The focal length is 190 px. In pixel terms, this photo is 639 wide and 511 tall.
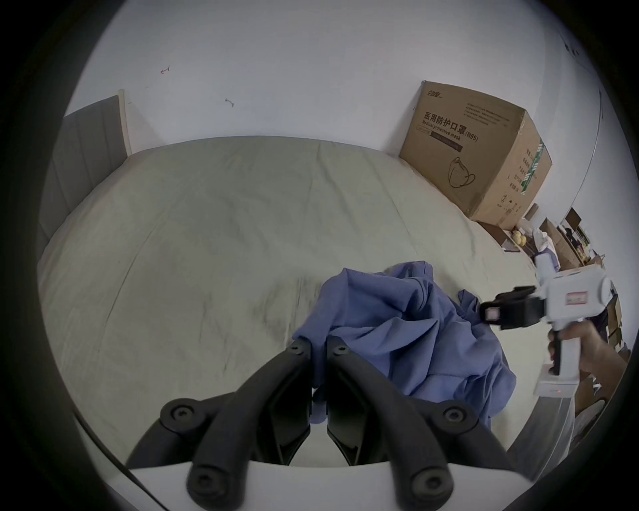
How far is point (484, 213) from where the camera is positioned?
0.547 metres

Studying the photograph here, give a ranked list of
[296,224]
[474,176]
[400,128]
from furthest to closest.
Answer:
1. [400,128]
2. [474,176]
3. [296,224]

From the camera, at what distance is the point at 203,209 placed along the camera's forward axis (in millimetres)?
312

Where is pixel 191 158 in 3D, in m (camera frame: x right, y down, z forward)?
(-0.432, -0.331, 0.485)

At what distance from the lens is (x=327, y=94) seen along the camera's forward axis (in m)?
0.657

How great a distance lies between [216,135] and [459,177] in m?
1.087

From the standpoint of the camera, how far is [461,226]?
1.574 ft

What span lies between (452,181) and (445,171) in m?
0.064

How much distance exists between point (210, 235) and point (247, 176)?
221 mm

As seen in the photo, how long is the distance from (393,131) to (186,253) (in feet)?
3.577

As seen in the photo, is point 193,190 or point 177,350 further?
point 193,190

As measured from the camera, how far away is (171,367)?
138mm

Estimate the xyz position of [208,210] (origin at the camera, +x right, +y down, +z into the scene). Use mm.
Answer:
(-212, -86, 312)

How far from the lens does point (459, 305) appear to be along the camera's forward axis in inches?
10.31

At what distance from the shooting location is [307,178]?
461 millimetres

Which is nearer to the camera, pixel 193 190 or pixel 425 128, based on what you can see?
pixel 193 190

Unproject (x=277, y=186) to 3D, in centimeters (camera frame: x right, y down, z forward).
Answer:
(-9.7, -16.1, 40.6)

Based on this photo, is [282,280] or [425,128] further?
[425,128]

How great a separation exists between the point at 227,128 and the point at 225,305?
2.852ft

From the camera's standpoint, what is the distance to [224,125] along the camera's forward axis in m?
0.662

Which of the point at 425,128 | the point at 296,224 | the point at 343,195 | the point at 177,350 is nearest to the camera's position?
the point at 177,350

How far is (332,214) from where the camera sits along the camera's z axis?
1.197ft

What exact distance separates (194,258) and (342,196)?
1.089ft
